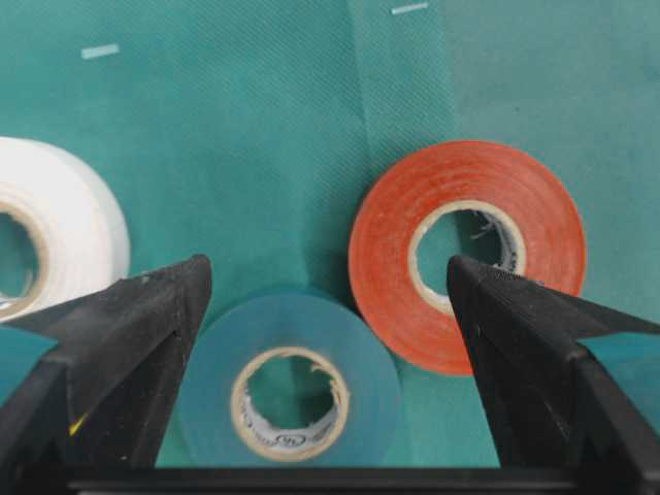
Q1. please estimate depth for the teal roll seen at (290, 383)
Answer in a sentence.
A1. The z-distance from the camera to the teal roll seen at (290, 383) is 9.0in.

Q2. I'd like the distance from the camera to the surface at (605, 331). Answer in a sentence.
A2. From the lens, the surface at (605, 331) is about 3.7in away.

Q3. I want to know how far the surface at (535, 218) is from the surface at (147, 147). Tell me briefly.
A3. Straight-line distance, the surface at (535, 218) to the surface at (147, 147): 5.2in.

